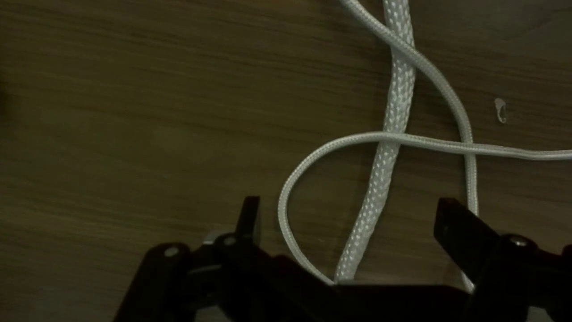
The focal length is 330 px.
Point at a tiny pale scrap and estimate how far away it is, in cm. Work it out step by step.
Position in the image: (500, 110)
Endpoints: (499, 98), (503, 124)
Size in the image = sqrt((503 - 499)^2 + (124 - 98)^2) = 26 px
True size ≈ 1.7 cm
Depth = focal length * true size / size in the image = 330 * 1.7 / 26 = 21.6 cm
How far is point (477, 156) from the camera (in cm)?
21.7
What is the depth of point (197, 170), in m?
0.219
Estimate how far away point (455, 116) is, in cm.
20.1
